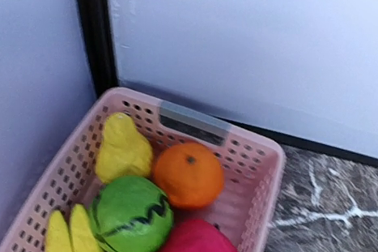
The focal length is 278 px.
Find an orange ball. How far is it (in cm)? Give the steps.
Pixel: (189, 173)
Endpoints: (168, 146), (211, 203)
Apparent span = √((211 - 168)² + (203 - 146)²) = 71 px
Actual span ≈ 7.5 cm
Depth = focal length · actual span / apparent span = 278 · 7.5 / 71 = 29.4 cm
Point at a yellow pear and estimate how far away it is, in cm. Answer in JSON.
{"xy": [122, 148], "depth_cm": 27.8}
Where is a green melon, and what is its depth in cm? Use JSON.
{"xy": [130, 216], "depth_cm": 22.4}
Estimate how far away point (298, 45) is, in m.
0.301
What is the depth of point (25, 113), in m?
0.242
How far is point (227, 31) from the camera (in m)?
0.307
